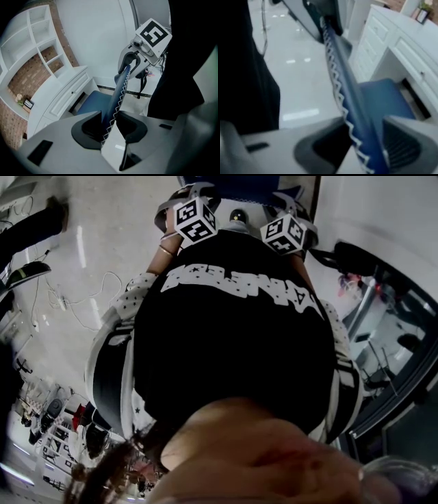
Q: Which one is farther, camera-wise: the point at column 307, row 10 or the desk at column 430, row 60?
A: The desk at column 430, row 60
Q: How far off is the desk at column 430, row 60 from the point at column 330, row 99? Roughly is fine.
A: About 874 mm
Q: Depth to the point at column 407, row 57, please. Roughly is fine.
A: About 399 mm
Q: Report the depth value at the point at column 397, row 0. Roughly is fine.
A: About 818 mm
